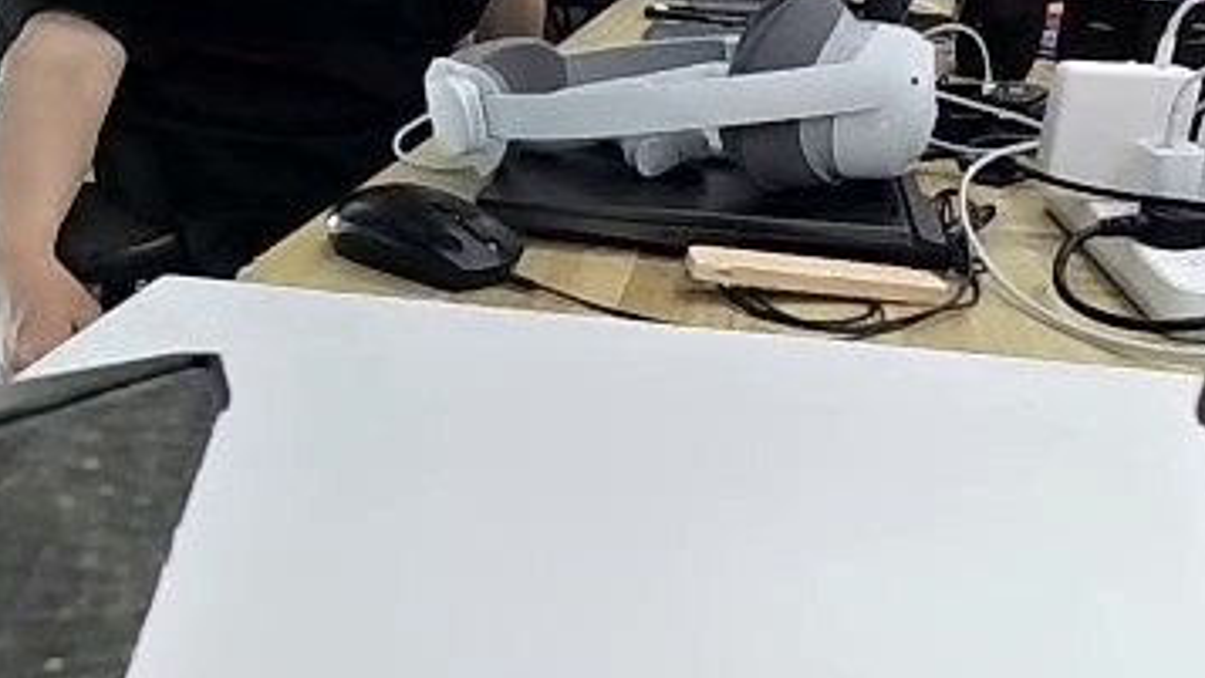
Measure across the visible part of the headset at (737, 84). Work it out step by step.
True size ~ 28.1 cm
Opposite edges: (426, 84), (933, 84)
Apparent size = 933 - 426 = 507 px
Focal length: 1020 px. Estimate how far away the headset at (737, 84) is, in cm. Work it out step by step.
Depth = focal length * true size / apparent size = 1020 * 28.1 / 507 = 56.5 cm
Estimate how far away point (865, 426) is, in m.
0.394
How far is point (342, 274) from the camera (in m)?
0.507
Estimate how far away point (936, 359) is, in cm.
44.9
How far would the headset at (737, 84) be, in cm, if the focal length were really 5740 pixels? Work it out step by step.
Depth = focal length * true size / apparent size = 5740 * 28.1 / 507 = 318.1 cm
